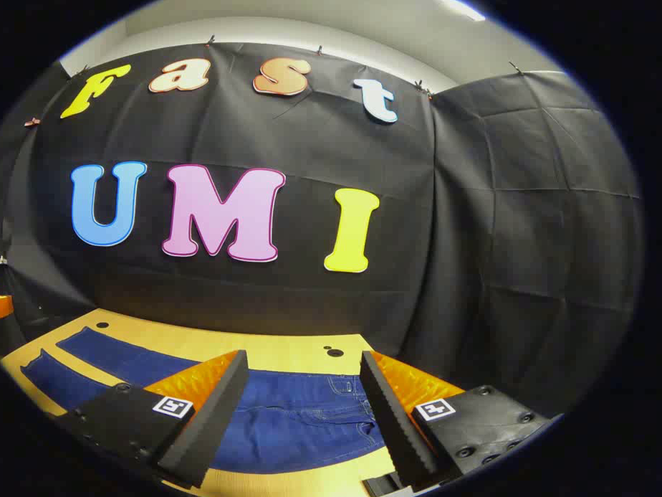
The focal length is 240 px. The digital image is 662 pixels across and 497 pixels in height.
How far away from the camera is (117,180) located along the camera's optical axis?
1.429ft

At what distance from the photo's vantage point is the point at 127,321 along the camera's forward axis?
20.46 inches

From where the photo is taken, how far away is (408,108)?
30.97 inches

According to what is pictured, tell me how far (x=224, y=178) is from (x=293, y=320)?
0.557m

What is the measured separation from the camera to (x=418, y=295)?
2.980 ft

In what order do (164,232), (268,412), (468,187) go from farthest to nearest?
(468,187) → (164,232) → (268,412)

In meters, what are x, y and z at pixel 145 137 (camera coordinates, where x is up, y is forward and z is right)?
(0.400, 0.448, -0.553)

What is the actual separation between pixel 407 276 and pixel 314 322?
41.0 cm

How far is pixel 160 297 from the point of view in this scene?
562 millimetres

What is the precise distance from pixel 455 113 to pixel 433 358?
1231 millimetres

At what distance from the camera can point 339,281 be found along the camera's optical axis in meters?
0.757

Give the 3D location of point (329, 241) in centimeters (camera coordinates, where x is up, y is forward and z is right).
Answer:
(2.5, 72.0, -0.3)

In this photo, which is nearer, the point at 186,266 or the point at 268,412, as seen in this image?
the point at 268,412

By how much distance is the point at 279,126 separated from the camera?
24.05 inches

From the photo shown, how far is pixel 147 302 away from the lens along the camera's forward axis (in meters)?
0.548

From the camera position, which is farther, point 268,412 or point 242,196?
point 242,196

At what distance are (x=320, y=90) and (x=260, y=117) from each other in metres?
0.269

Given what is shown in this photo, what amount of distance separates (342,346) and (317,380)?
0.801ft

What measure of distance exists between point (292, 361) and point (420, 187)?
0.831 metres

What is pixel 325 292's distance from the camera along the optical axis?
0.746 metres

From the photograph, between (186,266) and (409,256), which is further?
(409,256)

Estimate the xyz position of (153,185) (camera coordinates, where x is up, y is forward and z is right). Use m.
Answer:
(0.217, 0.500, -0.513)

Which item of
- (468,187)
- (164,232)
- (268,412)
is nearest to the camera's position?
(268,412)
